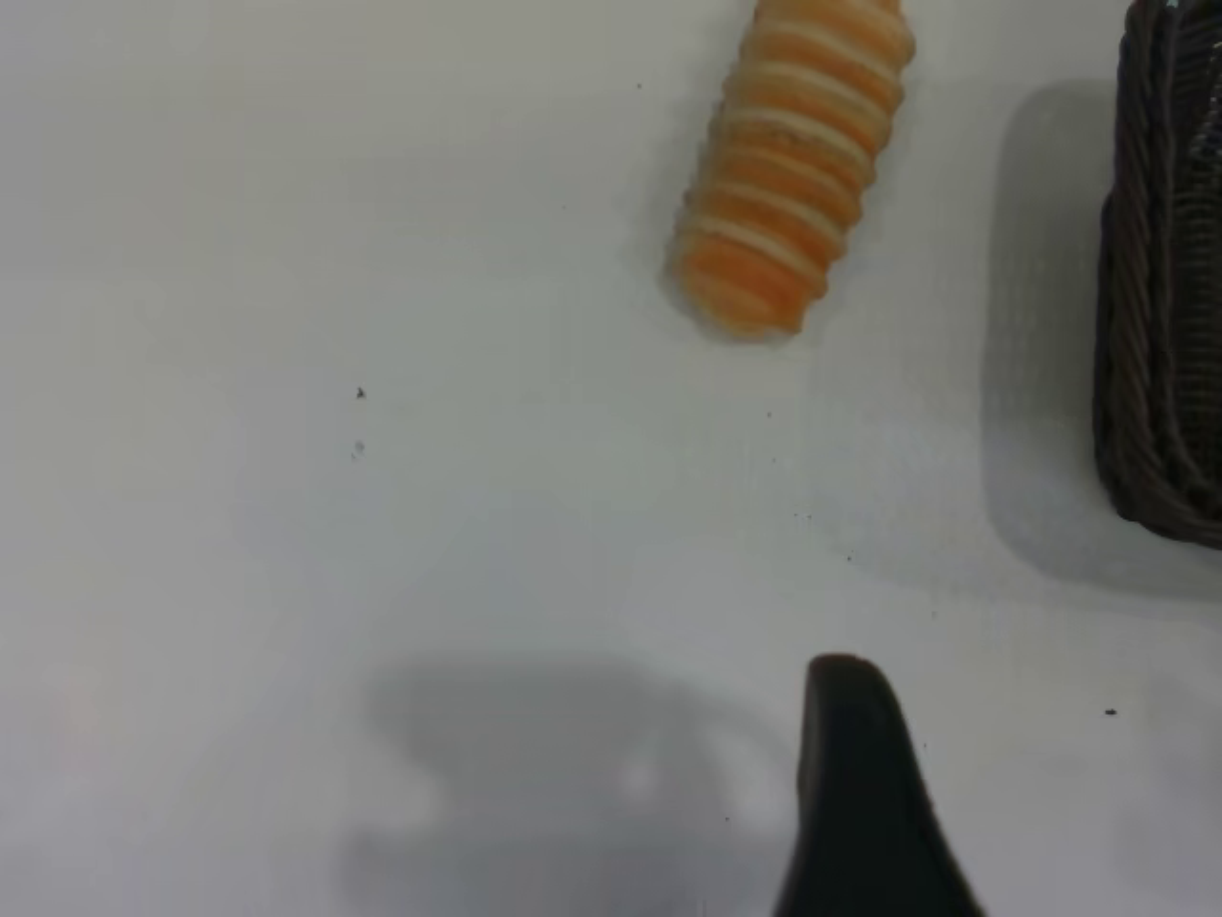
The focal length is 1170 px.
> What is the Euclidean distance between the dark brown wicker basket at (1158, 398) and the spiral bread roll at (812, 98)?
approximately 16.0 centimetres
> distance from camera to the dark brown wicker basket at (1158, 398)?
approximately 34.7 centimetres
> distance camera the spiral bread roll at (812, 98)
approximately 41.8 centimetres
